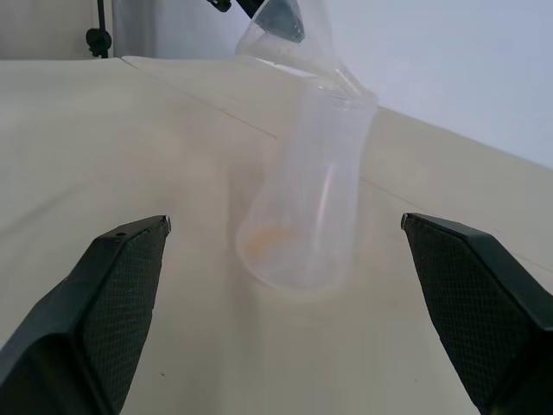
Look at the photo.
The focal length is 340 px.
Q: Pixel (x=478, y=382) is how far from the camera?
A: 0.068 m
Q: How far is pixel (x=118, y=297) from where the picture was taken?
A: 0.067 m
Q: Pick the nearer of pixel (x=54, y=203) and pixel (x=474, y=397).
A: pixel (x=474, y=397)
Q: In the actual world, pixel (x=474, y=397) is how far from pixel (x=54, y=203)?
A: 0.299 m
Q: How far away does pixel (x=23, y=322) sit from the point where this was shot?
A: 0.056 m
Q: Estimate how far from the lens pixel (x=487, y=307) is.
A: 0.064 m
